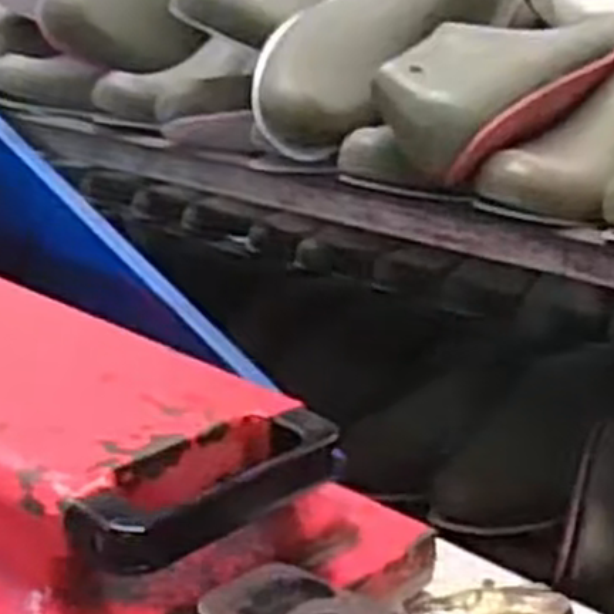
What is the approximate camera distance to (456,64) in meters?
0.71

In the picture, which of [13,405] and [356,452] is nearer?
[13,405]

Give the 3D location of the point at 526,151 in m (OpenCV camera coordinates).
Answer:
(0.141, -0.099, 0.707)

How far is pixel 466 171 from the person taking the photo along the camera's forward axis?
2.252 ft

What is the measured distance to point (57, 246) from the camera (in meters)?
0.91

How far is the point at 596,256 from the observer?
68.3 cm

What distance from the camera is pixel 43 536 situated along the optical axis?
49.7cm

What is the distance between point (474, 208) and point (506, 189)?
0.140 ft

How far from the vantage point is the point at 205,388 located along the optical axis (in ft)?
1.99

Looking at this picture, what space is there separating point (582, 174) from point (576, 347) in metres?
0.29

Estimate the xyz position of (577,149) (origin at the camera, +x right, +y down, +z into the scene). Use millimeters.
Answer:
(174, -101, 710)

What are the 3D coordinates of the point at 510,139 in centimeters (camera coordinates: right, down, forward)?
(12.9, -10.5, 69.9)

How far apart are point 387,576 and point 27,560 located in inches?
8.02

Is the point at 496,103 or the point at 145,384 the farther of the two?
the point at 496,103

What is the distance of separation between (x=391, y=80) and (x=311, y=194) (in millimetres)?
125

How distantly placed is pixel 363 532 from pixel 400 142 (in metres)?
0.25

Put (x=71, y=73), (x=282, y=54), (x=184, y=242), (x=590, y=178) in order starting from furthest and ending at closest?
(x=184, y=242), (x=71, y=73), (x=282, y=54), (x=590, y=178)

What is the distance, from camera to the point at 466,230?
2.400ft

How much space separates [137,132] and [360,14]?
0.699 ft

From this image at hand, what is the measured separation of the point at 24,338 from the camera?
2.165 ft

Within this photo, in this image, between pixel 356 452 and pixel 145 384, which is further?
pixel 356 452

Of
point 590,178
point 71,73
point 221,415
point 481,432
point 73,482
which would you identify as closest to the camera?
point 73,482

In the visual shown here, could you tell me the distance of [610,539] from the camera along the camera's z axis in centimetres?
71.1
